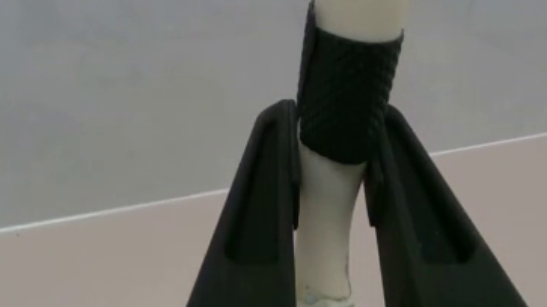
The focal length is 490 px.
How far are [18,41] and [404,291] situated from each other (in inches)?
18.36

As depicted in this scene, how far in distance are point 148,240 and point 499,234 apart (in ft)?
1.315

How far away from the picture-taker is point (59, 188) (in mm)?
535

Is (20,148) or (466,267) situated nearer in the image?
(466,267)

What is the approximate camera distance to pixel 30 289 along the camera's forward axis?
0.474 meters

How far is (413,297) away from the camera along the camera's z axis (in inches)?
2.85

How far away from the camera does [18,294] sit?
471 millimetres

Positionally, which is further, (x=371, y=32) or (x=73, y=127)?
(x=73, y=127)

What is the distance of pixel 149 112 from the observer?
1.725 feet

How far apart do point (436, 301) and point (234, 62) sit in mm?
479

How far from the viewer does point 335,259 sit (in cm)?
11.5

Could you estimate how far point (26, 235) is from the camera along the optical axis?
53.7 cm

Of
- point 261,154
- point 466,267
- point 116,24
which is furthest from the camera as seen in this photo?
point 116,24

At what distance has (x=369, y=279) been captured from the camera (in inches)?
19.54

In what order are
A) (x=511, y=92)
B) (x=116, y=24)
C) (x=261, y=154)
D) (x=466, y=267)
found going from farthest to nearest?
(x=511, y=92) → (x=116, y=24) → (x=261, y=154) → (x=466, y=267)

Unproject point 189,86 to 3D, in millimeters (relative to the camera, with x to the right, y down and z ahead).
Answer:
(-91, -71, 526)

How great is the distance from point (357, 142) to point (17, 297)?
0.472 meters

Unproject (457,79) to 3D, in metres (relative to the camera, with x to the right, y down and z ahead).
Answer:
(0.245, -0.099, 0.645)

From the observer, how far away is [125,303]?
464mm

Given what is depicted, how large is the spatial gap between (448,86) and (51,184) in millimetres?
501

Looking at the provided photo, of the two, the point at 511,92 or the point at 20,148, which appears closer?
the point at 20,148

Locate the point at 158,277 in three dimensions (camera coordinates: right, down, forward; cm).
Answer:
(-11.4, 12.4, 48.9)
